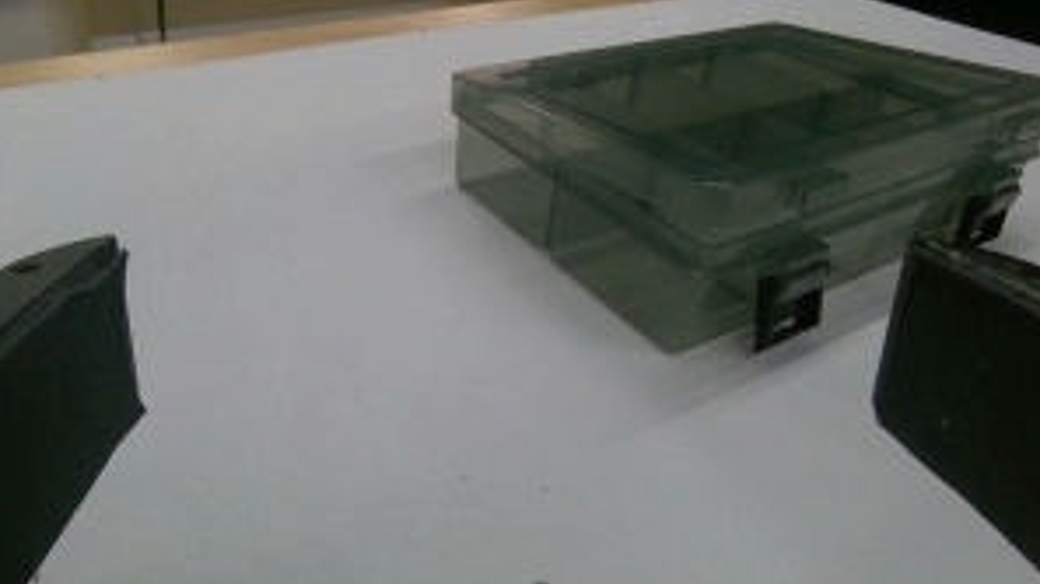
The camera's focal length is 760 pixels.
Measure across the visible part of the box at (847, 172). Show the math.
Real size: about 20.4 cm
Opposite edges: (514, 224), (1037, 143)
Size in pixels = sqrt((1037 - 514)^2 + (224 - 143)^2) = 529 px
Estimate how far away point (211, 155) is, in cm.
33.2
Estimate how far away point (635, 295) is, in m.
0.239
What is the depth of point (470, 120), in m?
0.290
